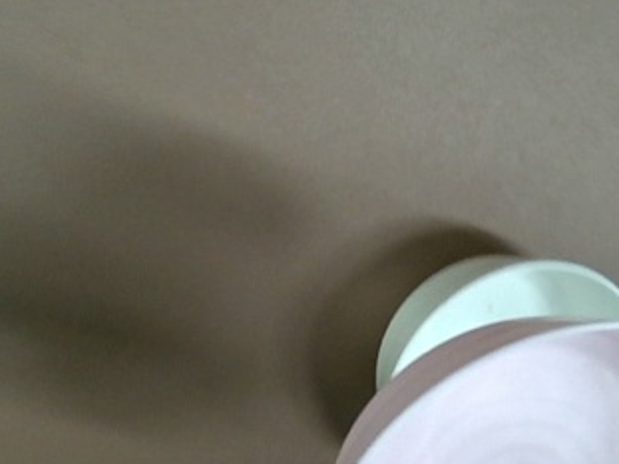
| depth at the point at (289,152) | 30 cm |
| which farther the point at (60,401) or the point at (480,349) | The point at (60,401) |
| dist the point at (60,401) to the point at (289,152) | 13 cm |
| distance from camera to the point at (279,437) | 32 cm |
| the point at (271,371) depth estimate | 32 cm |
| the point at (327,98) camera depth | 29 cm |
